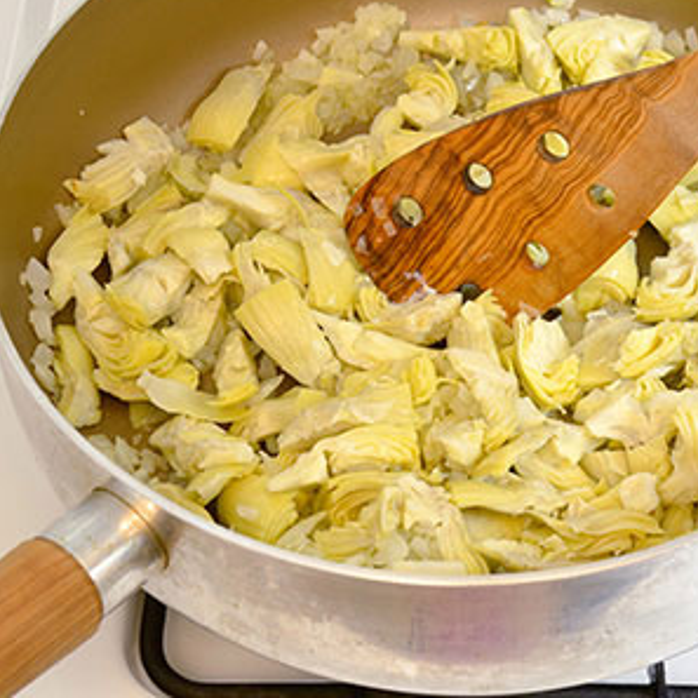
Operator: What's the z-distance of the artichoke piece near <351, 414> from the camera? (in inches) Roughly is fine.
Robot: 26 in.
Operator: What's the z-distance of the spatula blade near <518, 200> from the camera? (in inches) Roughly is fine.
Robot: 27 in.
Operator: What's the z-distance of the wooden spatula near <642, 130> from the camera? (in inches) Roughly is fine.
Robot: 26 in.
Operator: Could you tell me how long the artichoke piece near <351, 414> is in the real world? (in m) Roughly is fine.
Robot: 0.04 m.
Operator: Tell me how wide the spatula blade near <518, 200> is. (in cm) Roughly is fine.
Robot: 6 cm.
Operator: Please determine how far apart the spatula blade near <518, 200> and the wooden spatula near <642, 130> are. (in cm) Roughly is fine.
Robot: 5 cm.
